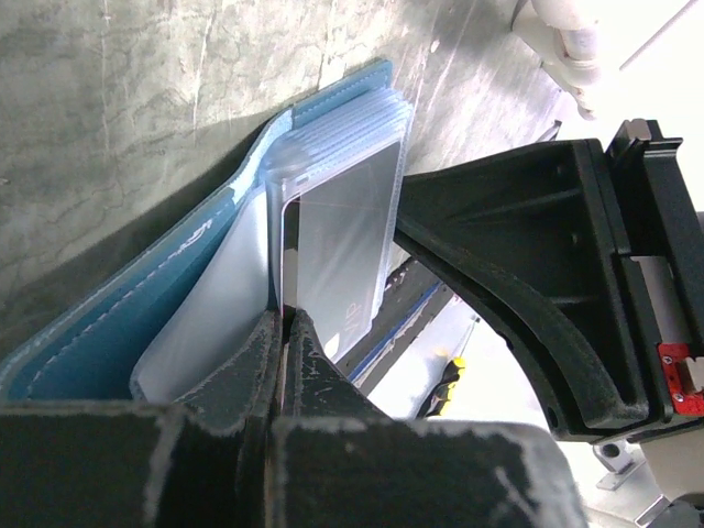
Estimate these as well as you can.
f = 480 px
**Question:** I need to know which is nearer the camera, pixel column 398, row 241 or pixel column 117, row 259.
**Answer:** pixel column 117, row 259

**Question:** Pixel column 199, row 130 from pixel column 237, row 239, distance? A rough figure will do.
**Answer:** 3 cm

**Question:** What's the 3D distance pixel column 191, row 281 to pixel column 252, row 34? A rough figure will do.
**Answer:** 6 cm

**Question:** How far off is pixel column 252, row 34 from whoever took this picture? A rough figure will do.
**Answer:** 11 cm

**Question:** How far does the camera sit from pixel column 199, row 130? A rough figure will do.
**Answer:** 11 cm

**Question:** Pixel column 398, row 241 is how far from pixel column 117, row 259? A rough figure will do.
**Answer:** 12 cm

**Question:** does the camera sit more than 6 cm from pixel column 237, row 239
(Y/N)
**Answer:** Y

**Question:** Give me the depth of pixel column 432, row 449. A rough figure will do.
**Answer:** 3 cm

